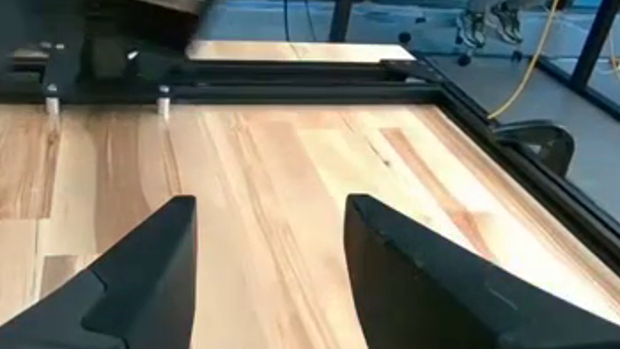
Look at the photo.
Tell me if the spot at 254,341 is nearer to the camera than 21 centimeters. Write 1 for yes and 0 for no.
0
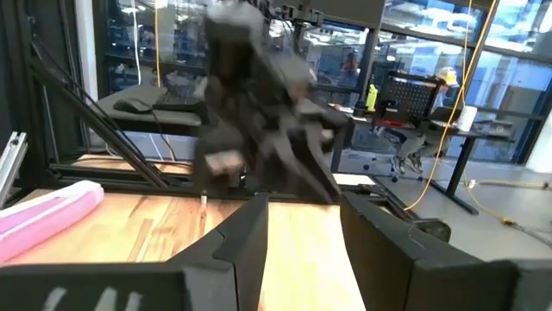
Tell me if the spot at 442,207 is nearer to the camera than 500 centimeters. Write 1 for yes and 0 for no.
1
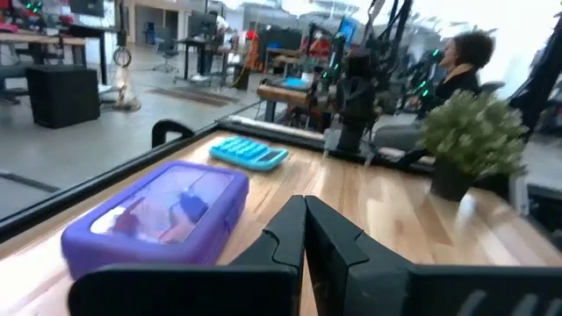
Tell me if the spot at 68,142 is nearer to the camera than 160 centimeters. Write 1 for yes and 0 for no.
0
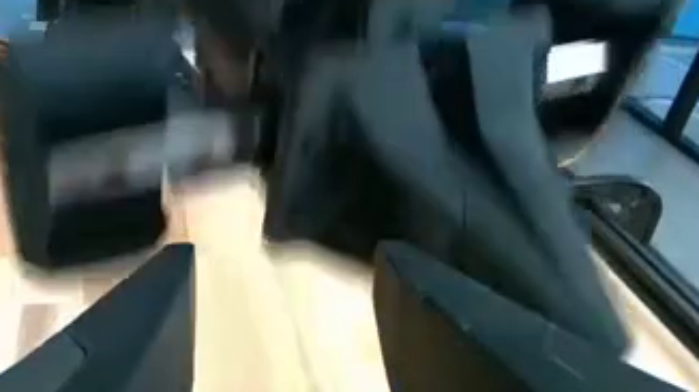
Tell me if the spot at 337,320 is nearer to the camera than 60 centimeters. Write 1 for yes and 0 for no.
1
